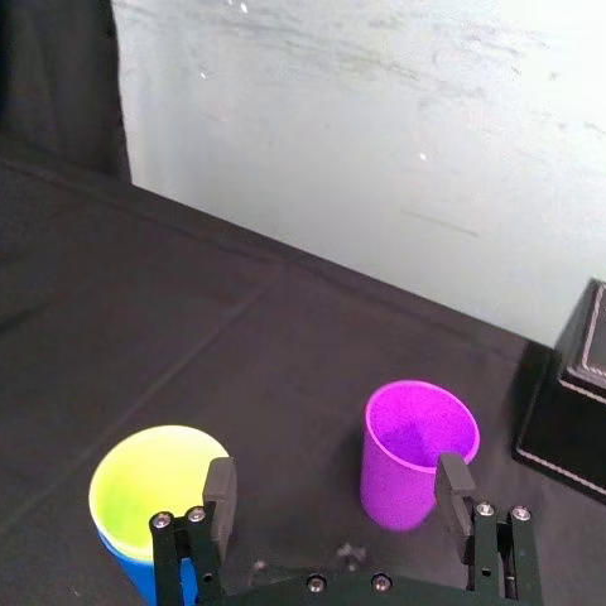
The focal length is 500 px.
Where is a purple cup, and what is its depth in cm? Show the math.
Position in the image: (415, 422)
Edges: (416, 526), (425, 383)
Span in the image = √((425 − 416)² + (526 − 383)²) = 143 px
Real span ≈ 8.8 cm
Distance from the camera = focal length × real span ÷ span in the image = 500 × 8.8 ÷ 143 = 30.8 cm
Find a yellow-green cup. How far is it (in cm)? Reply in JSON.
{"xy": [154, 472], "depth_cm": 25.5}
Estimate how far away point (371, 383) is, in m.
0.411
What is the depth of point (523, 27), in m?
0.560
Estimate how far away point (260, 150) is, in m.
0.833
